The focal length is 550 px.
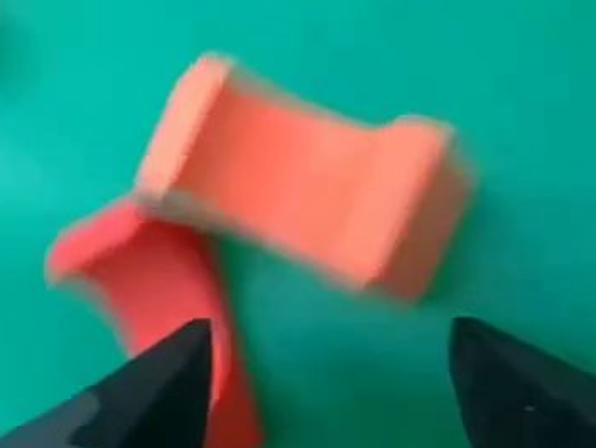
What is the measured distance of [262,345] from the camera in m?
0.133

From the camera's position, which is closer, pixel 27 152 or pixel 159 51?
pixel 159 51

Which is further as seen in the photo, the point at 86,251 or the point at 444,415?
the point at 86,251

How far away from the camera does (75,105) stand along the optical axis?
7.29 inches

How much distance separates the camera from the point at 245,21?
0.156 m

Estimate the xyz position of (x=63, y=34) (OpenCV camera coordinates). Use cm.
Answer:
(-8.5, -6.8, 19.7)

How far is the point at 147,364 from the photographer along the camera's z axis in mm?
80

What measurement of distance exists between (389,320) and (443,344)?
12 millimetres

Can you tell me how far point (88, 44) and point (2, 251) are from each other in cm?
7.8

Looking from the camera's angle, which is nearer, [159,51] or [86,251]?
[86,251]

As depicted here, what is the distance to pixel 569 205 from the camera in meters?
0.108

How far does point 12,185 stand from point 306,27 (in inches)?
4.79

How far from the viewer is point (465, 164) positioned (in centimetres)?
11.9

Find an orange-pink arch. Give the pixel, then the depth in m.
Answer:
(308, 193), 0.112 m

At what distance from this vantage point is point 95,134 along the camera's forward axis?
178 mm

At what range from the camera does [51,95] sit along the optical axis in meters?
0.193

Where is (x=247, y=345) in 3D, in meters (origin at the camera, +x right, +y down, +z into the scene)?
(-0.013, 0.030, 0.135)

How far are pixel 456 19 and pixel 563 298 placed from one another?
0.215ft
